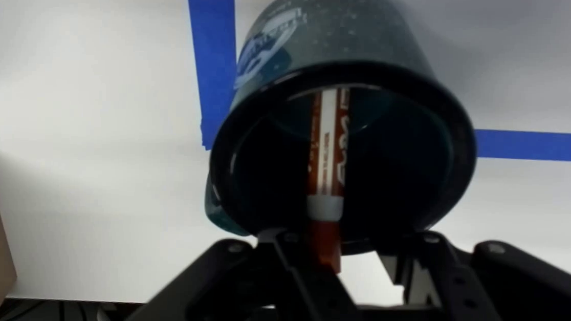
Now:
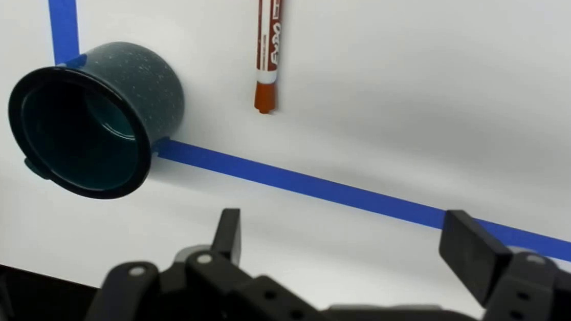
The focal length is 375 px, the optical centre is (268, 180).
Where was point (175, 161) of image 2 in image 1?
hidden
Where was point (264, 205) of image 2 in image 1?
[499, 188]
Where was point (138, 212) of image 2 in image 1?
hidden
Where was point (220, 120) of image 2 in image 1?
[465, 83]
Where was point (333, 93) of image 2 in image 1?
out of view
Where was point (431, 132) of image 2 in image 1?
out of view
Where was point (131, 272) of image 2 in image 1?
on the gripper
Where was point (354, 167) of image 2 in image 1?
out of view
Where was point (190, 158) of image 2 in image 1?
hidden
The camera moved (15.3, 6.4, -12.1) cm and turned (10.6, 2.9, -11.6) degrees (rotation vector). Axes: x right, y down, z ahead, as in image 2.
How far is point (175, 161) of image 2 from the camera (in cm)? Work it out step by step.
Match in image 1: hidden, so can't triangulate
Depth: about 38.2 cm
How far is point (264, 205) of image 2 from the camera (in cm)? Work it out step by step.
Match in image 1: (499, 188)
Lens distortion: small
With the camera's turn undone = (499, 188) rotated by (-10.6, -2.9, 11.6) degrees = (467, 302)
Parallax in x = 467 - 264 = 203 px
Pixels from centre = 467 - 268 = 199 px
Depth = (focal length * move right - pixels from centre * move ahead) / parallax = (375 * 15.3 - 199 * (-12.1)) / 203 = (5737.5 - (-2407.9)) / 203 = 8145.4 / 203 = 40.1 cm
